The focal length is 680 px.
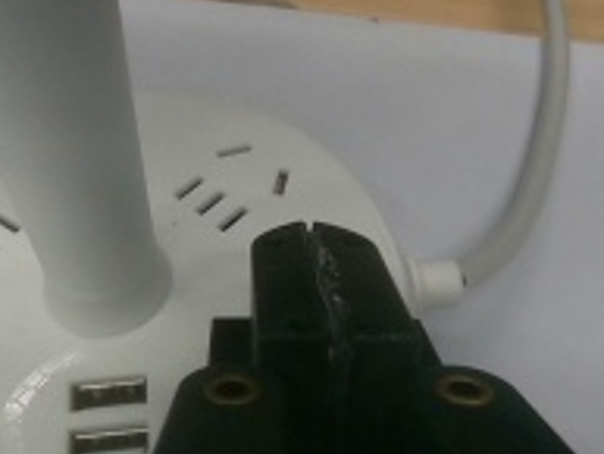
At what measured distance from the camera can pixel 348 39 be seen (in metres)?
0.231

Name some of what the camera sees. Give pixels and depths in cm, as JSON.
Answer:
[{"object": "white lamp", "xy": [32, 327], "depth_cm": 12.2}]

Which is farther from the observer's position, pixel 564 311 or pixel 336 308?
pixel 564 311

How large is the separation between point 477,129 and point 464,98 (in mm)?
14

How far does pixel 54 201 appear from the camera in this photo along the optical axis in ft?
0.323

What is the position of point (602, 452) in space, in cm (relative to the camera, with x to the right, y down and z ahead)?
(6.3, 4.7, 14.7)

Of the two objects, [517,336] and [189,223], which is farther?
[517,336]

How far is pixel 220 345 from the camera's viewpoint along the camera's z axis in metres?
0.089

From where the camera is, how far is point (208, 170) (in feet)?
0.488

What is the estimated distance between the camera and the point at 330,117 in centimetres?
20.7

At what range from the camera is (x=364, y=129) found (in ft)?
0.671

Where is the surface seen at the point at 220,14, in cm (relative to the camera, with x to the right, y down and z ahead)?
(-2.9, -7.4, 23.6)

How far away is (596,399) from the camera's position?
0.507 feet

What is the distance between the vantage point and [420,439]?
7.0 cm

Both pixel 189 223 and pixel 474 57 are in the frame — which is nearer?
pixel 189 223

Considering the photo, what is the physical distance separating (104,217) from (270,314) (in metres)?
0.037

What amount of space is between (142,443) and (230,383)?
0.046 meters

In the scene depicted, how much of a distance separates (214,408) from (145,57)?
17.4 cm
